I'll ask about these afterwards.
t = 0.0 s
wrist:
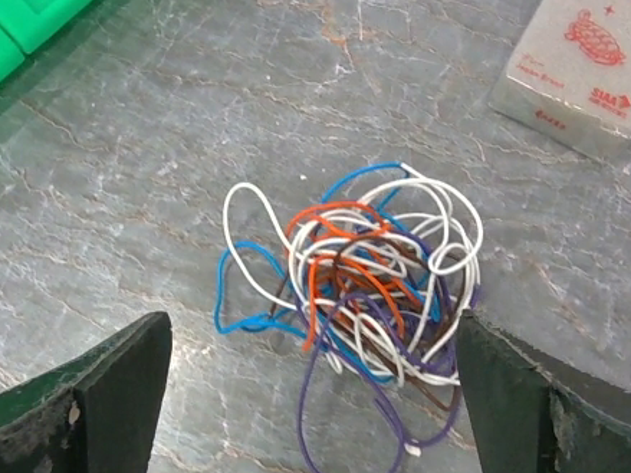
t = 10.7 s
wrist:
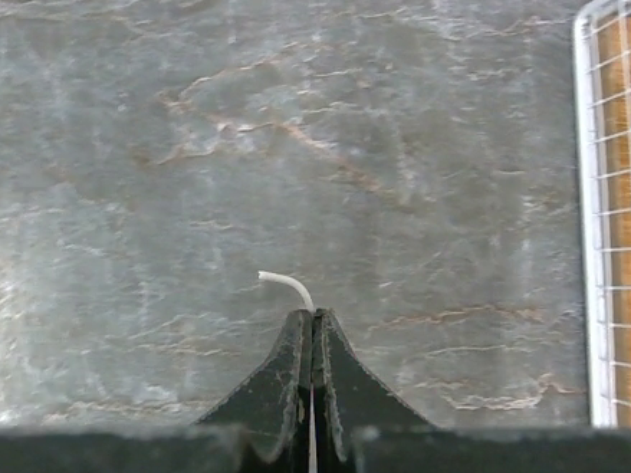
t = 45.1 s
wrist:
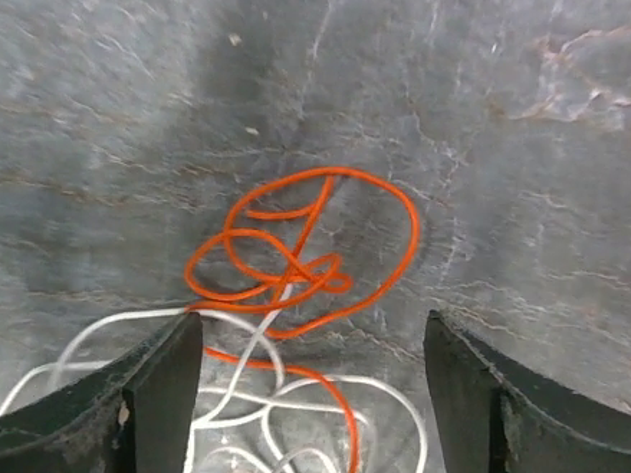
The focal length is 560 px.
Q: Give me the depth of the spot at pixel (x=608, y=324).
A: 15.8 cm
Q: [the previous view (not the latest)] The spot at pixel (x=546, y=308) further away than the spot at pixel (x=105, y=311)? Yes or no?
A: yes
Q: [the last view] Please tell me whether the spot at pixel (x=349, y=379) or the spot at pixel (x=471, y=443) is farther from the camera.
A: the spot at pixel (x=349, y=379)
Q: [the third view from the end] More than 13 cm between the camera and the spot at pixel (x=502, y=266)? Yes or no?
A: yes
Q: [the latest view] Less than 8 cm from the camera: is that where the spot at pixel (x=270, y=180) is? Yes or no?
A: no
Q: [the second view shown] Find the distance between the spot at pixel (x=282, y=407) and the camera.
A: 8.6 cm
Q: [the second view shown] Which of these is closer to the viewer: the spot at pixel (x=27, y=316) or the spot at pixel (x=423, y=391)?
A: the spot at pixel (x=27, y=316)
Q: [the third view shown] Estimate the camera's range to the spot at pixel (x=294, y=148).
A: 16.3 cm
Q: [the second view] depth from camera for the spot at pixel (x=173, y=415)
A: 16.5 cm
